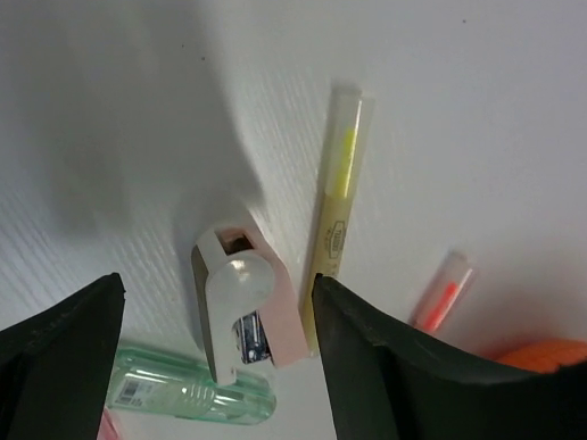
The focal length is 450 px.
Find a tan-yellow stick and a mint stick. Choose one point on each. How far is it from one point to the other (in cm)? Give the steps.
Tan-yellow stick: at (337, 212), depth ≈ 18.4 cm
Mint stick: at (192, 385), depth ≈ 19.2 cm
Offset in the image plane ≈ 9.6 cm
Depth offset = 19.2 - 18.4 = 0.8 cm
Distance = √(offset in the image plane² + depth offset²) = √(9.6² + 0.8²) = 9.6 cm
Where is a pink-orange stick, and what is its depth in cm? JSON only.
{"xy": [440, 291], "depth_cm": 22.5}
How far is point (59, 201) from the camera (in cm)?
15.6
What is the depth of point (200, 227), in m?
0.174
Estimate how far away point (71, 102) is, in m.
0.143
